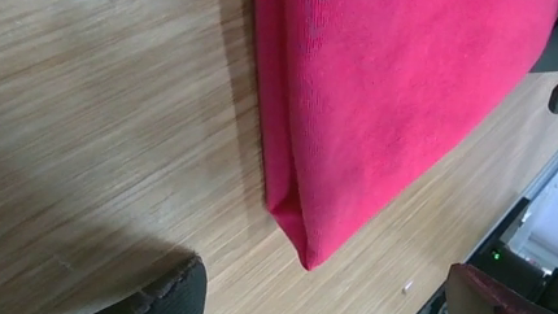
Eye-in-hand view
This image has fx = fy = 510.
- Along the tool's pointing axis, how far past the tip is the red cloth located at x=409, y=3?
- around 4.4 cm
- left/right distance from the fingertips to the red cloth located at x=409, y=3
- right: 2.2 cm
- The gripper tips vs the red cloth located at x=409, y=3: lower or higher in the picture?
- lower
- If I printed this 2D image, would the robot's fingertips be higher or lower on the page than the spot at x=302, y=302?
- higher
